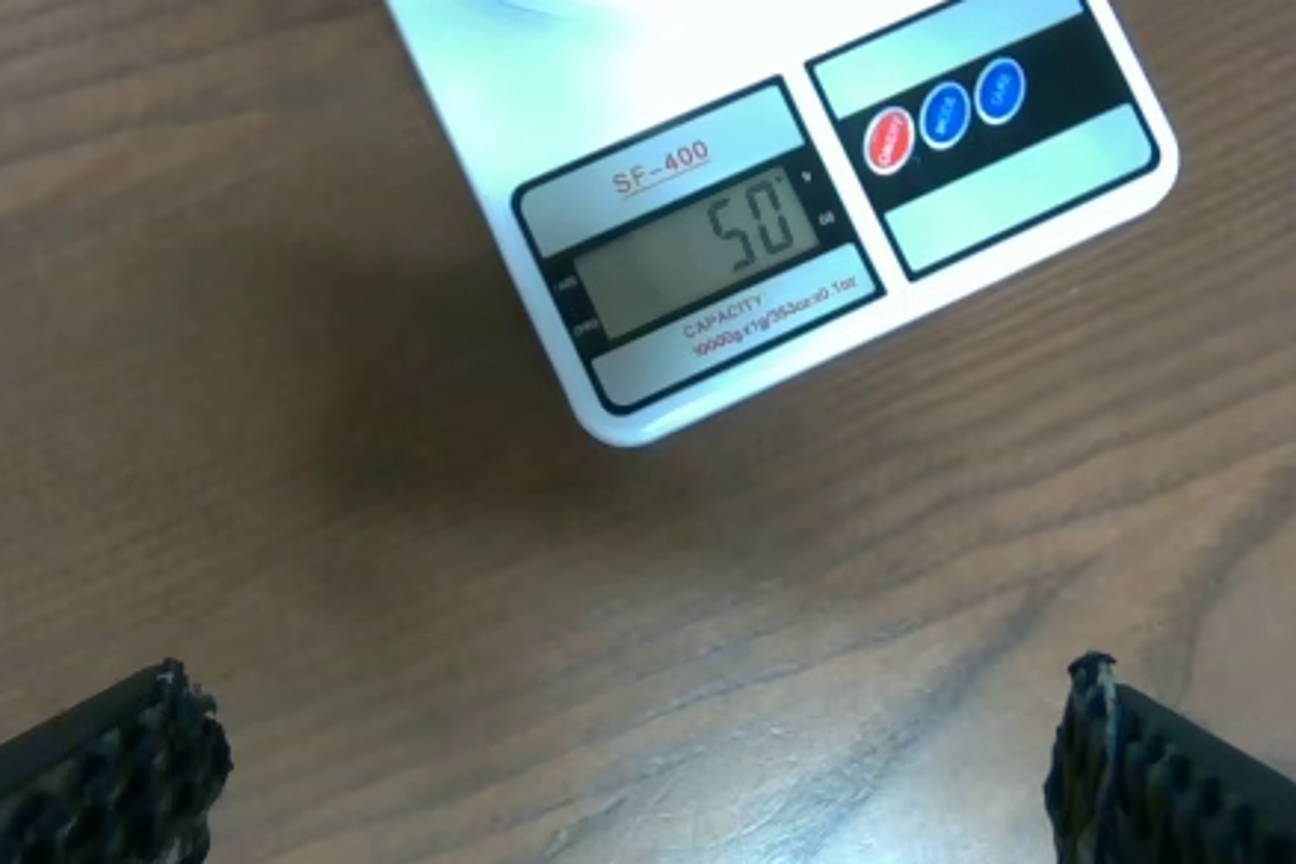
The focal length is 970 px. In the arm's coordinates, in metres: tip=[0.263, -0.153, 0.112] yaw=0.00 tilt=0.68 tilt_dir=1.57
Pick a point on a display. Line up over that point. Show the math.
Display: at (732, 235)
Where the gripper would land: (636, 671)
Error right in the picture ≈ 0.020 m
Error up in the picture ≈ 0.095 m
Picture right, in the arm's axes = (cos(yaw), sin(yaw)) = (cos(0.00), sin(0.00)) = (1.000, 0.000)
Picture up, in the arm's axes = (-sin(yaw), cos(yaw)) = (0.000, 1.000)
Move = error right × picture right + error up × picture up = 0.020 × (1.000, 0.000) + 0.095 × (0.000, 1.000) = (0.020, 0.095) m
Target = tip + move = (0.263, -0.153) + (0.020, 0.095) = (0.283, -0.058) m
Length of the move = √(0.020² + 0.095²) = 0.097 m
Lined up already (within 0.02 m)? 0.097 ≥ 0.02, so no
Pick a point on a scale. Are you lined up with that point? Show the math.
Scale: at (791, 90)
Where the gripper would land: (636, 671)
Error right in the picture ≈ 0.033 m
Error up in the picture ≈ 0.128 m
Picture right, in the arm's axes = (cos(yaw), sin(yaw)) = (cos(0.00), sin(0.00)) = (1.000, 0.000)
Picture up, in the arm's axes = (-sin(yaw), cos(yaw)) = (0.000, 1.000)
Move = error right × picture right + error up × picture up = 0.033 × (1.000, 0.000) + 0.128 × (0.000, 1.000) = (0.033, 0.128) m
Target = tip + move = (0.263, -0.153) + (0.033, 0.128) = (0.296, -0.025) m
Length of the move = √(0.033² + 0.128²) = 0.132 m
Lined up (within 0.02 m)? 0.132 ≥ 0.02, so no
